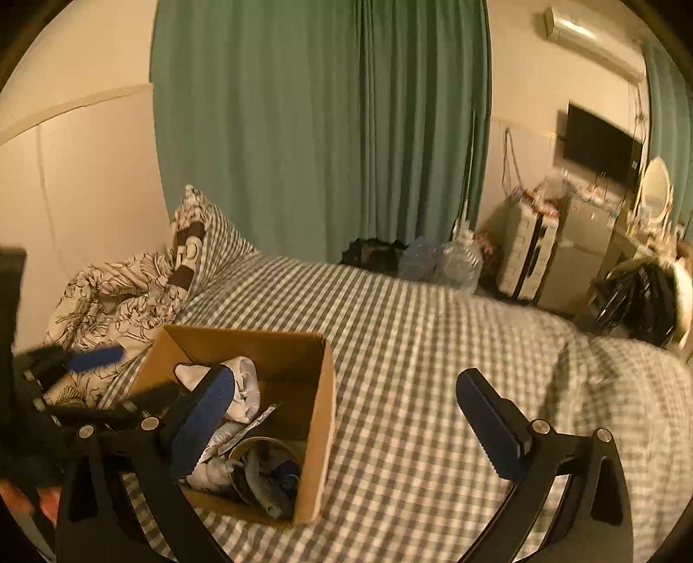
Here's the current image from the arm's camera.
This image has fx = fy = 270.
Who's closer to the camera, the spot at pixel (426, 466) or the spot at pixel (494, 98)?
[1] the spot at pixel (494, 98) [2] the spot at pixel (426, 466)
2

Estimate depth: the spot at pixel (239, 467).
[1] 17 in [2] 8 in
2

Kindly provide the distance between the spot at pixel (377, 328) and the spot at pixel (239, 467).
[1] 11 in [2] 6 in [3] 3 in
1

